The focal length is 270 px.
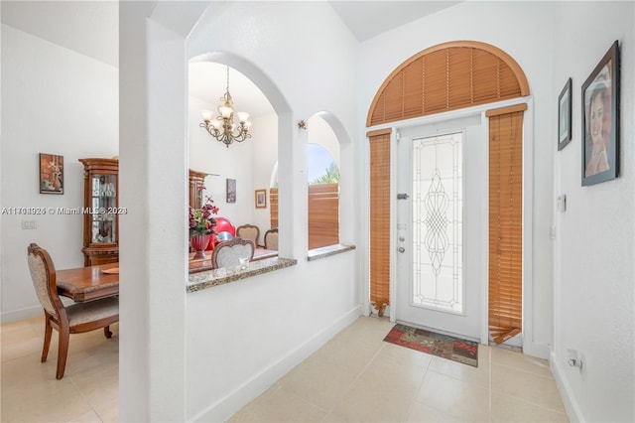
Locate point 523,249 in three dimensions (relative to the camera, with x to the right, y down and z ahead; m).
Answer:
(1.87, 0.35, 2.41)

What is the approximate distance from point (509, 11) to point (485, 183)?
1.59m

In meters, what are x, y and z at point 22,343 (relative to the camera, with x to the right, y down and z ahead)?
(-2.88, 1.28, 2.59)

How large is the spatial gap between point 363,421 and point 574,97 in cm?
245

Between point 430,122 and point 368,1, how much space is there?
1.37 meters

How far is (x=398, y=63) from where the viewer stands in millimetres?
3031

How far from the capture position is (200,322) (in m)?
1.55

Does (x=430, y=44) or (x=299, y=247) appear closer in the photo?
(x=299, y=247)

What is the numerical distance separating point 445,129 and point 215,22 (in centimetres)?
232

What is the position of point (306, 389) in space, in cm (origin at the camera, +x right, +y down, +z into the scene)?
(-8, 130, 194)

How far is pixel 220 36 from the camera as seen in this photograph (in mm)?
1642

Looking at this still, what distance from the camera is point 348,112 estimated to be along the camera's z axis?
3.07m

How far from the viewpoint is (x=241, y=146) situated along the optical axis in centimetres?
566

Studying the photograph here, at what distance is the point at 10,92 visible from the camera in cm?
302

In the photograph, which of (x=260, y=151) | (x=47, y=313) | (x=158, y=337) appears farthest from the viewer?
(x=260, y=151)

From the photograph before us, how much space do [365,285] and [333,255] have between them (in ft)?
2.45

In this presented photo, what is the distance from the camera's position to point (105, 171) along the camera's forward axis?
3449mm

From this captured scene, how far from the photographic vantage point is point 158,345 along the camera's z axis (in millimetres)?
1321

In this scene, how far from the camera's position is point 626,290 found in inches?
41.6

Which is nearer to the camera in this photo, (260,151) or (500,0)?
(500,0)

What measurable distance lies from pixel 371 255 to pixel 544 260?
160cm

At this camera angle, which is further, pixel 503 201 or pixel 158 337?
pixel 503 201

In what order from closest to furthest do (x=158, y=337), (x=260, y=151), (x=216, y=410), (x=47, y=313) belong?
1. (x=158, y=337)
2. (x=216, y=410)
3. (x=47, y=313)
4. (x=260, y=151)
